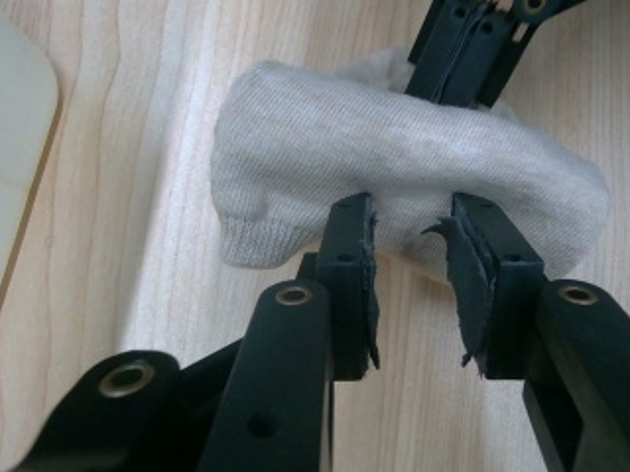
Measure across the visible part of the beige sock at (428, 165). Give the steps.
True span ≈ 7.7 cm
Edge pixels: (211, 152), (600, 176)
Span in pixels = √((600 − 211)² + (176 − 152)²) = 390 px
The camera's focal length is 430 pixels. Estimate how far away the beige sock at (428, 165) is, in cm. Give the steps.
Depth = focal length × true span ÷ span in pixels = 430 × 7.7 ÷ 390 = 8.5 cm
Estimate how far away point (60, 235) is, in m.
0.14
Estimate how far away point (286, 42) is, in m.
0.16
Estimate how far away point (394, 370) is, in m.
0.14
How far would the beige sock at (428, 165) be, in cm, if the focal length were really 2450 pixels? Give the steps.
Depth = focal length × true span ÷ span in pixels = 2450 × 7.7 ÷ 390 = 48.4 cm
